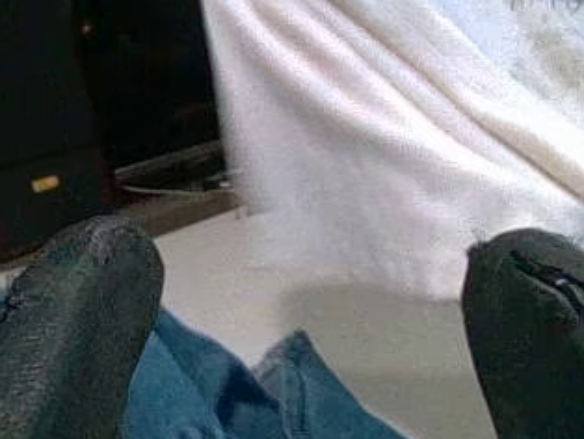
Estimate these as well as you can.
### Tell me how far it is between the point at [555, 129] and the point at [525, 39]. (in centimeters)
Roughly 10.4 centimeters.

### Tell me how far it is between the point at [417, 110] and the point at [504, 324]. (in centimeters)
Roughly 19.1 centimeters.

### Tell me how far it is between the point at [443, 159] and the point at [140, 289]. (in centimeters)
Roughly 19.2 centimeters.

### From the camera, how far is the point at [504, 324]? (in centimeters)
Roughly 9.1 centimeters.

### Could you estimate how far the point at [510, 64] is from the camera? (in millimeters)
Roughly 329 millimeters.

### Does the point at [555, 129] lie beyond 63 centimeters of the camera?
No.

